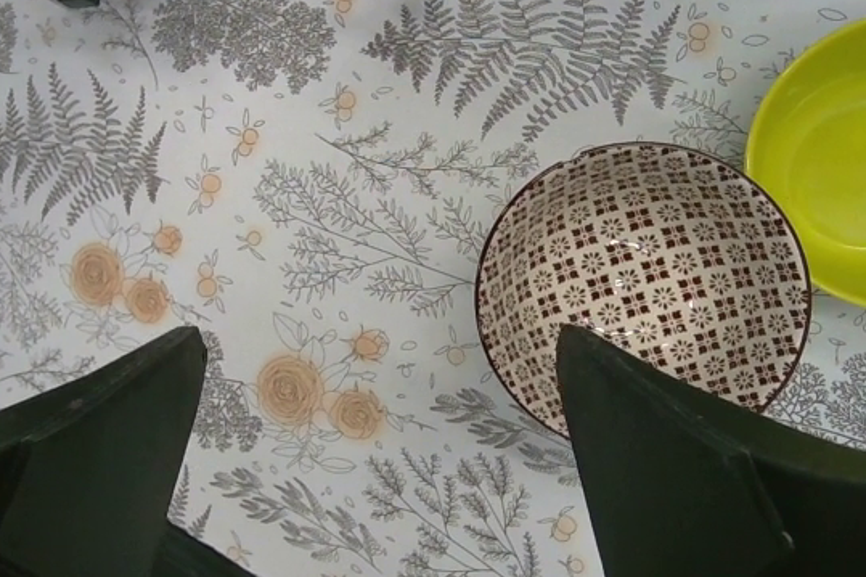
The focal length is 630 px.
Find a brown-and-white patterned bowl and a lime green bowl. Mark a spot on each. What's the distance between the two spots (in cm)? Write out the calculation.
Brown-and-white patterned bowl: at (649, 245), depth ≈ 27.4 cm
Lime green bowl: at (821, 155), depth ≈ 27.1 cm
Difference in the image plane ≈ 8.4 cm
Depth difference = 27.4 - 27.1 = 0.3 cm
Straight-line distance = √(difference in the image plane² + depth difference²) = √(8.4² + 0.3²) = 8.4 cm
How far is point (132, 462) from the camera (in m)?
0.107
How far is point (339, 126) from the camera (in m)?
0.347
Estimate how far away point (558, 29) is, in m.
0.314
